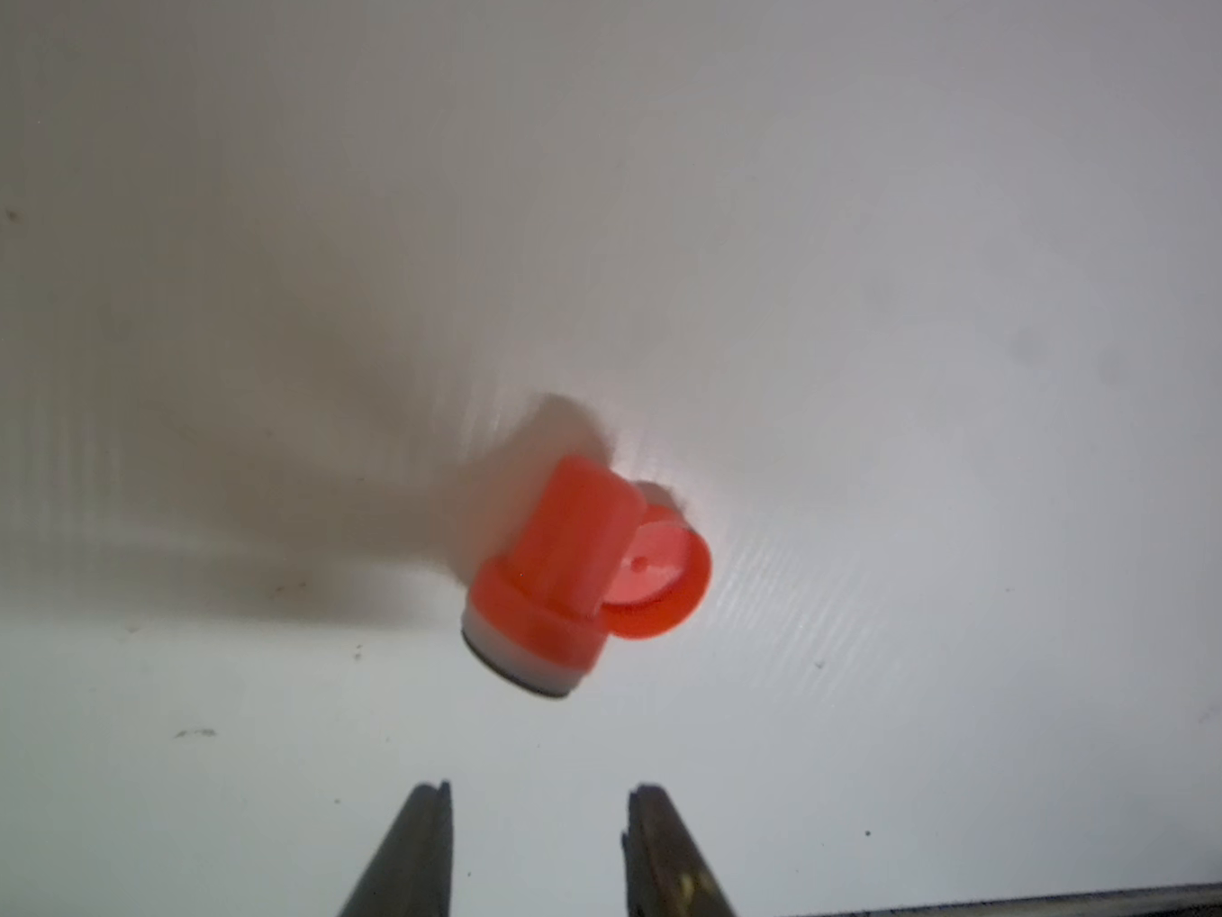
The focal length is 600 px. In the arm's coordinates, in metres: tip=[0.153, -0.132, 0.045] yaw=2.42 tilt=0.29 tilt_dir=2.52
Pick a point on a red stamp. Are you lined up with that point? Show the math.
Red stamp: at (544, 573)
Going straight down, the gripper lands at: (487, 648)
Error right in the picture ≈ 0.007 m
Error up in the picture ≈ 0.027 m
Picture right, in the arm's axes = (cos(yaw), sin(yaw)) = (cos(2.42), sin(2.42)) = (-0.751, 0.661)
Picture up, in the arm's axes = (-sin(yaw), cos(yaw)) = (-0.661, -0.751)
Move = error right · picture right + error up · picture up = 0.007 · (-0.751, 0.661) + 0.027 · (-0.661, -0.751) = (-0.023, -0.016) m
Goal = tip + move = (0.153, -0.132) + (-0.023, -0.016) = (0.130, -0.148) m
Length of the move = √((-0.023)² + (-0.016)²) = 0.028 m
Lined up (within 0.02 m)? 0.028 ≥ 0.02, so no
